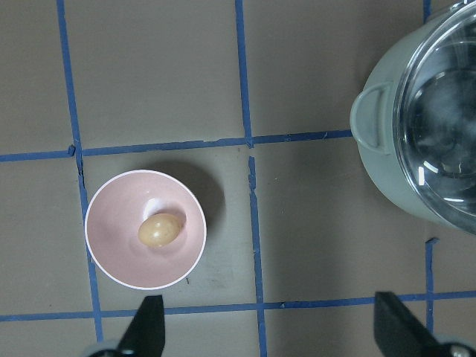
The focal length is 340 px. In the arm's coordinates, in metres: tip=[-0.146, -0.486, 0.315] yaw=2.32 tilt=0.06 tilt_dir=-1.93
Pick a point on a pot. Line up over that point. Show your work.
Pot: pixel (425, 156)
Where the gripper would land: (257, 207)
Gap right in the image: about 0.203 m
Gap up in the image: about 0.067 m
Image right, in the arm's axes = (cos(yaw), sin(yaw)) = (cos(2.32), sin(2.32)) = (-0.681, 0.732)
Image up, in the arm's axes = (-sin(yaw), cos(yaw)) = (-0.732, -0.681)
Move = gap right * image right + gap up * image up = 0.203 * (-0.681, 0.732) + 0.067 * (-0.732, -0.681) = (-0.187, 0.103) m
New position = tip + move = (-0.146, -0.486) + (-0.187, 0.103) = (-0.333, -0.383) m
Distance to move = sqrt((-0.187)^2 + 0.103^2) = 0.213 m
Lined up before the move (within 0.02 m)? 0.213 >= 0.02, so no
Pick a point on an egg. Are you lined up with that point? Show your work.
Egg: pixel (161, 228)
Where the gripper would land: (257, 207)
Gap right in the image: about -0.126 m
Gap up in the image: about -0.021 m
Image right, in the arm's axes = (cos(yaw), sin(yaw)) = (cos(2.32), sin(2.32)) = (-0.681, 0.732)
Image up, in the arm's axes = (-sin(yaw), cos(yaw)) = (-0.732, -0.681)
Move = gap right * image right + gap up * image up = -0.126 * (-0.681, 0.732) + (-0.021) * (-0.732, -0.681) = (0.101, -0.078) m
New position = tip + move = (-0.146, -0.486) + (0.101, -0.078) = (-0.045, -0.564) m
Distance to move = sqrt(0.101^2 + (-0.078)^2) = 0.128 m
Lined up (within 0.02 m)? 0.128 >= 0.02, so no
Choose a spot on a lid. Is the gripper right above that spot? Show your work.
Lid: pixel (435, 111)
Where the gripper would land: (257, 207)
Gap right in the image: about 0.214 m
Gap up in the image: about 0.120 m
Image right, in the arm's axes = (cos(yaw), sin(yaw)) = (cos(2.32), sin(2.32)) = (-0.681, 0.732)
Image up, in the arm's axes = (-sin(yaw), cos(yaw)) = (-0.732, -0.681)
Move = gap right * image right + gap up * image up = 0.214 * (-0.681, 0.732) + 0.120 * (-0.732, -0.681) = (-0.234, 0.075) m
New position = tip + move = (-0.146, -0.486) + (-0.234, 0.075) = (-0.380, -0.411) m
Distance to move = sqrt((-0.234)^2 + 0.075^2) = 0.246 m
Lined up (within 0.02 m)? 0.246 >= 0.02, so no
